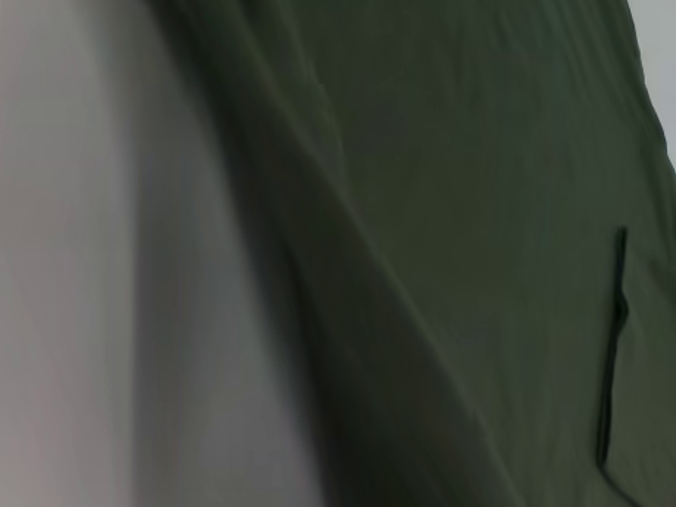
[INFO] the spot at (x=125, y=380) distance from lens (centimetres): 24.5
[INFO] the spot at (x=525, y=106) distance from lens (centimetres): 51.1
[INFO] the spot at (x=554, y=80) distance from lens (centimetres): 56.0
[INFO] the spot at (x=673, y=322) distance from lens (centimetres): 56.9
